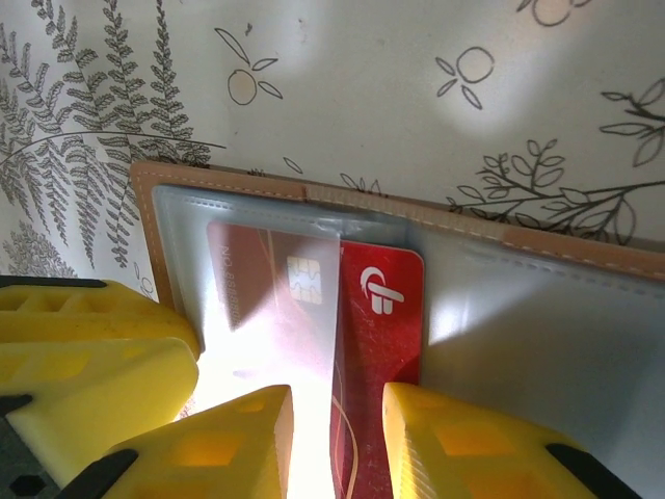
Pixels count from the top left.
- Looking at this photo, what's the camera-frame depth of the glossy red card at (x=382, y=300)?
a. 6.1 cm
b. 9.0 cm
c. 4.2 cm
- b
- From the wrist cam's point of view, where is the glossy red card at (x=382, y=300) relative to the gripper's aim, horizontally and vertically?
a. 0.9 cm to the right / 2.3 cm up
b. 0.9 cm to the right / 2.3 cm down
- a
